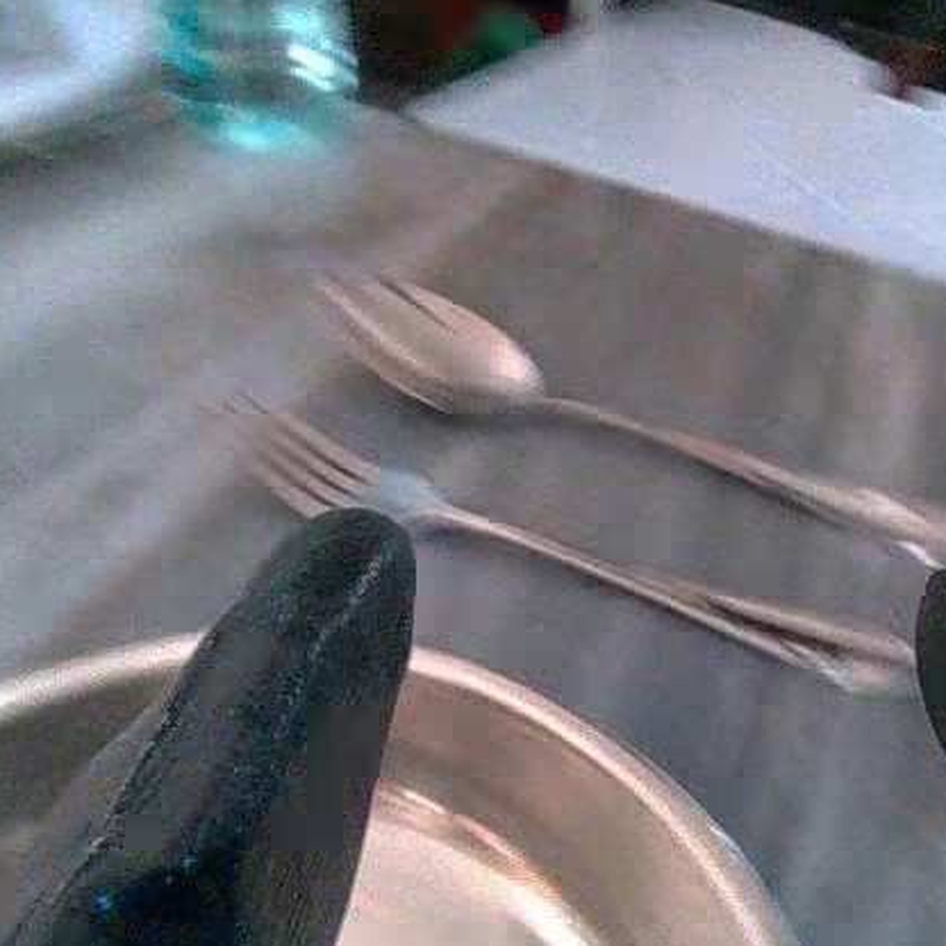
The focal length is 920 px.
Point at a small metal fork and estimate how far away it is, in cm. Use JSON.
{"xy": [317, 476], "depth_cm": 23.3}
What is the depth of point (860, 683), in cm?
19.9
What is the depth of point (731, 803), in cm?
17.8
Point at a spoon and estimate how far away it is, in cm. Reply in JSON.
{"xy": [424, 342], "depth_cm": 27.6}
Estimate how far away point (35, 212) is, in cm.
32.2
